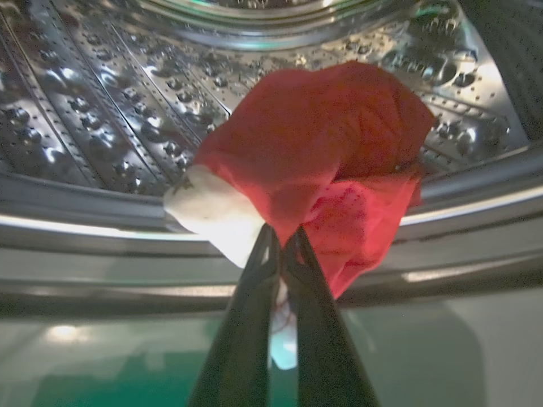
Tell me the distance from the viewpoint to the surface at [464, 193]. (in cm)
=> 12
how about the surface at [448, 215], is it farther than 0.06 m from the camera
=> Yes
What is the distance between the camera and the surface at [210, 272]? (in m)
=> 0.13
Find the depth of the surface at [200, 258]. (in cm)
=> 14
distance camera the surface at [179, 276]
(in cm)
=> 13
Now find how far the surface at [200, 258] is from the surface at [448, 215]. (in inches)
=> 5
